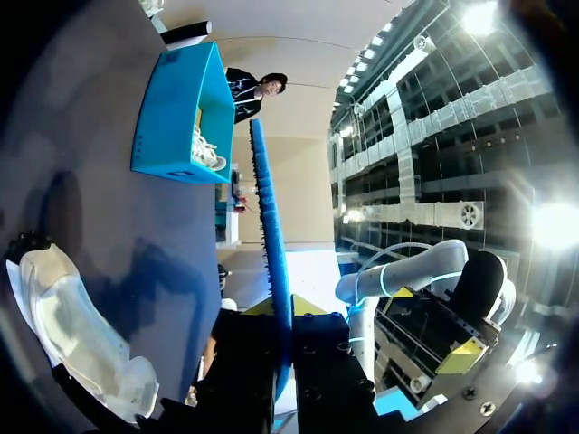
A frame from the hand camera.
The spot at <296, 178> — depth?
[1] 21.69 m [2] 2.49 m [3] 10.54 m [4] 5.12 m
2
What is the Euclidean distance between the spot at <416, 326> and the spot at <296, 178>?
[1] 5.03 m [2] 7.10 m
1
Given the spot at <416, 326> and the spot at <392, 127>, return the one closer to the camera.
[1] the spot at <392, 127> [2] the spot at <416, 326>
2
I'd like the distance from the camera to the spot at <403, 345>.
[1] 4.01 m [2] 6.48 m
1
